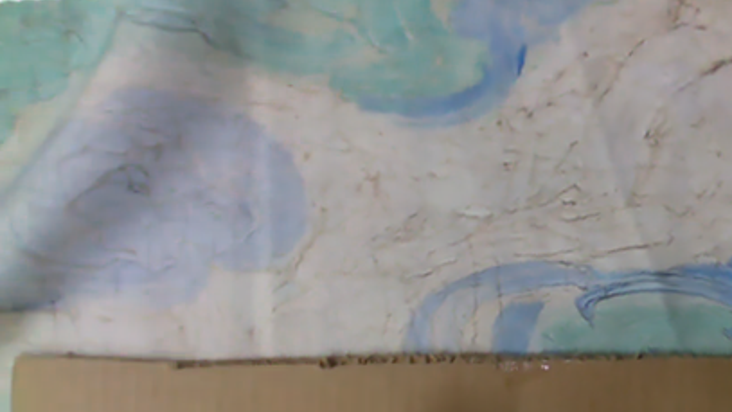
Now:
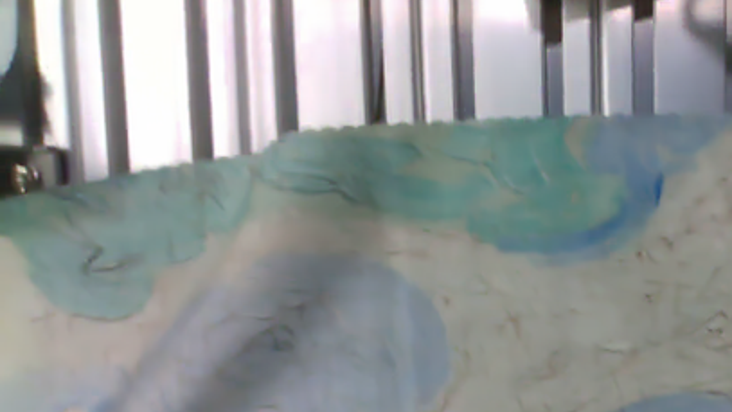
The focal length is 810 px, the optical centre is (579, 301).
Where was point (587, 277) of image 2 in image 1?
[447, 142]
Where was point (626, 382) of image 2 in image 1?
[480, 247]
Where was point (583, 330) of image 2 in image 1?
[441, 193]
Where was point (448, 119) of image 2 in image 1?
out of view
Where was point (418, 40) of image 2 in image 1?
out of view
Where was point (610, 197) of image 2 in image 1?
[473, 63]
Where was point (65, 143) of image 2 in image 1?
out of view
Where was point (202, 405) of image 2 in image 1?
[53, 240]
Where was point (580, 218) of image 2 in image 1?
[442, 82]
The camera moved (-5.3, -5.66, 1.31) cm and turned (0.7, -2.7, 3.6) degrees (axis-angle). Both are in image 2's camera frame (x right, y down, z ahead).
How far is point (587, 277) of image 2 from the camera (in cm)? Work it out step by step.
In image 1: (447, 142)
Lens distortion: small
Corrected for the turn = (447, 142) rotated by (-0.7, 2.7, -3.6) degrees = (477, 161)
Shift in y = 161 − 277 = -116 px
Pixels from centre = 161 − 301 = -140 px
Depth = (focal length × move down − pixels from centre × move ahead) / shift = (810 × (-5.66) − (-140) × 1.31) / (-116) = (-4584.6 − (-183.4)) / (-116) = -4401.2 / (-116) = 37.9 cm
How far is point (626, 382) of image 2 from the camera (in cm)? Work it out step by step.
In image 1: (480, 247)
Lens distortion: small
Corrected for the turn = (480, 247) rotated by (-0.7, 2.7, -3.6) degrees = (516, 262)
Shift in y = 262 − 382 = -120 px
Pixels from centre = 262 − 301 = -39 px
Depth = (focal length × move down − pixels from centre × move ahead) / shift = (810 × (-5.66) − (-39) × 1.31) / (-120) = (-4584.6 − (-51.09)) / (-120) = -4533.51 / (-120) = 37.8 cm
